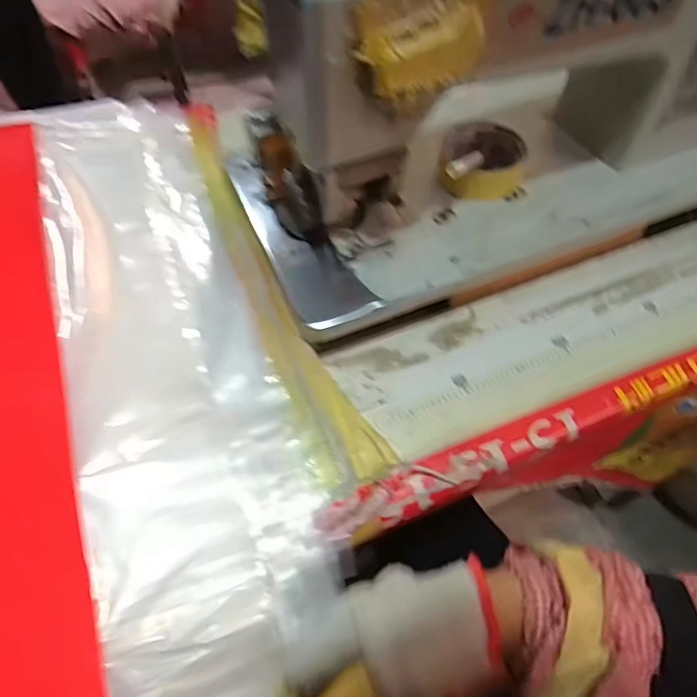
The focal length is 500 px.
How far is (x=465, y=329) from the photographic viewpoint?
0.447 metres

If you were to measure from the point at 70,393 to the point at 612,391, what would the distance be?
40.7cm

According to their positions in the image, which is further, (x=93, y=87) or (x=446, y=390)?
(x=93, y=87)

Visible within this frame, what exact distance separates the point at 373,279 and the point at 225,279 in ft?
0.415

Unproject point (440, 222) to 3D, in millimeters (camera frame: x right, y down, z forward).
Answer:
(83, -113, 451)

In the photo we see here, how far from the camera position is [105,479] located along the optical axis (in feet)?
1.001

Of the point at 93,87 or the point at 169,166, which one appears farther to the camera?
the point at 93,87

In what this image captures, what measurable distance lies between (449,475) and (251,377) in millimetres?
165

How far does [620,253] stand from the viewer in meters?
0.518

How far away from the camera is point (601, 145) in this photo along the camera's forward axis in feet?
1.584

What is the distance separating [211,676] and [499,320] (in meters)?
0.344

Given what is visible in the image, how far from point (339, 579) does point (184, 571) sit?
0.101 m

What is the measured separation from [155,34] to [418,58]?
4.436 ft

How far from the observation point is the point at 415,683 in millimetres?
230

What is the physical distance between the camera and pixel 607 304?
0.467 m

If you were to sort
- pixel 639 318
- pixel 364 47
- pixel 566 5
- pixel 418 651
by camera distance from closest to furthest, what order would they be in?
1. pixel 418 651
2. pixel 364 47
3. pixel 566 5
4. pixel 639 318

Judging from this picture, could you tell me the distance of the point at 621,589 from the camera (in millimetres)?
256

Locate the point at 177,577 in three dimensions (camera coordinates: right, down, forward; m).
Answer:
(-0.098, 0.132, 0.288)

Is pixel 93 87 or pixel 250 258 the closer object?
pixel 250 258

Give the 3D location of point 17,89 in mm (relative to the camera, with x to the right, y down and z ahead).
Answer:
(-746, -583, 1130)

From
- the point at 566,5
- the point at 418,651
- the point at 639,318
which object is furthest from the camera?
the point at 639,318

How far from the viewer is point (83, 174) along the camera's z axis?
451mm

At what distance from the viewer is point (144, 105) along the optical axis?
0.563 m
